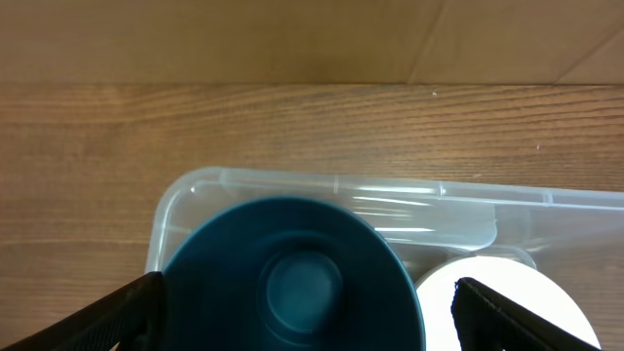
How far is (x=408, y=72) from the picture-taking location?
0.976ft

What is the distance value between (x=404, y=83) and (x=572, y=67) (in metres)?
0.146

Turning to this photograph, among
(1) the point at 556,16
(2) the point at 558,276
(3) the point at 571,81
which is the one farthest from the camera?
(3) the point at 571,81

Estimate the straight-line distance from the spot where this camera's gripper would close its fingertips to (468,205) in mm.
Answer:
97

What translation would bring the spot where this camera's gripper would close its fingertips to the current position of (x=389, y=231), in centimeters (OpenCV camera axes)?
(4.7, 0.0, 9.9)

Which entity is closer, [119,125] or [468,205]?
[468,205]

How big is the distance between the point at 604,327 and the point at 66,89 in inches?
21.61

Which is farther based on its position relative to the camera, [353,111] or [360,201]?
[353,111]

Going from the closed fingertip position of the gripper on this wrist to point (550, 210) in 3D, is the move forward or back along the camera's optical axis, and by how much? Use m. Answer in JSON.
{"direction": "forward", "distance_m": 0.055}

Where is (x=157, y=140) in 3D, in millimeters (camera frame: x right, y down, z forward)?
(-156, -36, 316)

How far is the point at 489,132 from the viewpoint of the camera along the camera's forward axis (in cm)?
30.2

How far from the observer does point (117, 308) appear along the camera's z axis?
71mm

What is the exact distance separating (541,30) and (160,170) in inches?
13.69

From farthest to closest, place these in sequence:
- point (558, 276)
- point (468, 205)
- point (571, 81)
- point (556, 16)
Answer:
point (571, 81) > point (558, 276) > point (556, 16) > point (468, 205)

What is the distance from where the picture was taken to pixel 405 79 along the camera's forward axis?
308mm

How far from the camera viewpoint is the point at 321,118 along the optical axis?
12.38 inches

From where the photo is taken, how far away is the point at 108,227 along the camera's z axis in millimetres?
294

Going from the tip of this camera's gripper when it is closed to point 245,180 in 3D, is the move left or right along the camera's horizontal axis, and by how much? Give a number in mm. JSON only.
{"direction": "left", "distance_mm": 33}

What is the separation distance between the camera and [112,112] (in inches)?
12.87

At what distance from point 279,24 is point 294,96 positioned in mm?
85

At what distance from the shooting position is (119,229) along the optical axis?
0.293 meters

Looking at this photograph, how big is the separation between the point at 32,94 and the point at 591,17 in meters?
0.516

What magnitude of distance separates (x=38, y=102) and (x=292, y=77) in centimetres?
27.4

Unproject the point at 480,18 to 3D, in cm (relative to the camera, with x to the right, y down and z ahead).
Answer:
(12.3, -11.7, 23.2)

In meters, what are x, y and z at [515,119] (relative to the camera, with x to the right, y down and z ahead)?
(0.196, -0.056, 0.305)

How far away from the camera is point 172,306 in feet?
0.322

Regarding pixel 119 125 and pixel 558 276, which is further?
pixel 119 125
